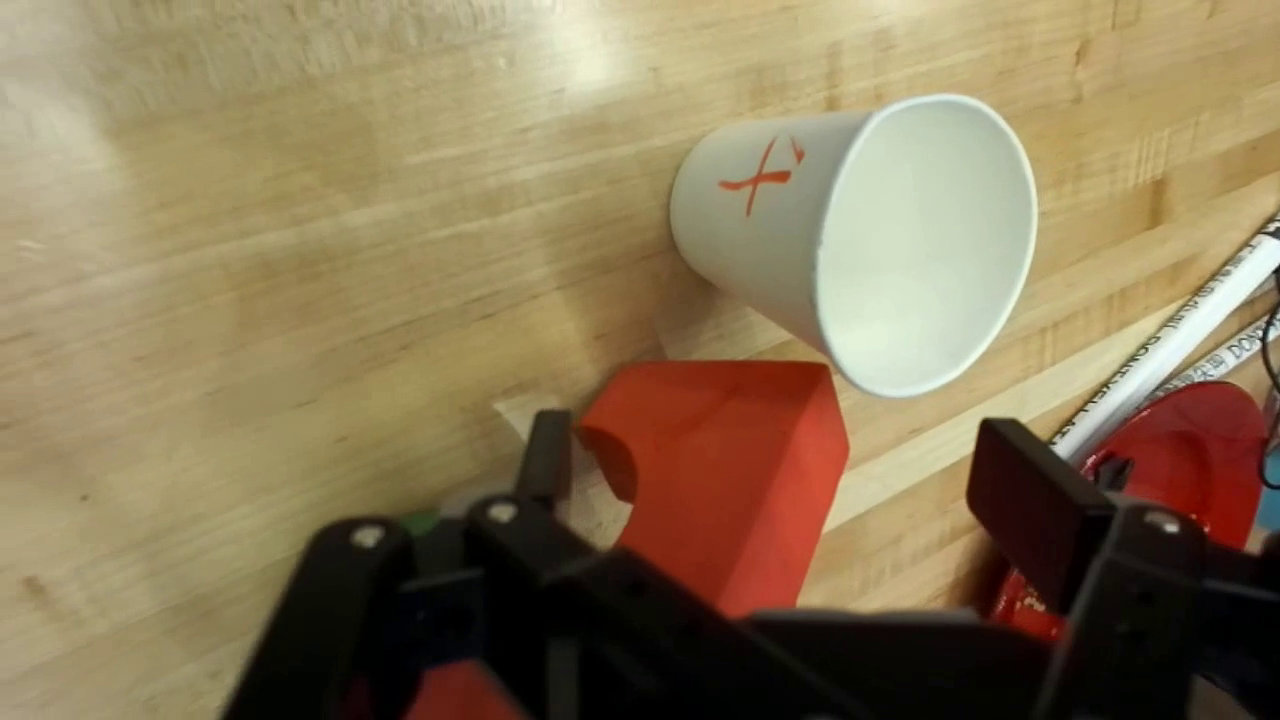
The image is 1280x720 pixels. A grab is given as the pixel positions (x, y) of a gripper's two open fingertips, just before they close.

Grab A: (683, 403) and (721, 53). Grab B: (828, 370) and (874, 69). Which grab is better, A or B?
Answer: B

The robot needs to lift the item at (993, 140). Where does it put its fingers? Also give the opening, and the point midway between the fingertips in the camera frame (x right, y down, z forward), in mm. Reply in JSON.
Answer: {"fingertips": [[777, 366], [868, 75]], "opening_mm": 90, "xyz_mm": [55, -40, 224]}

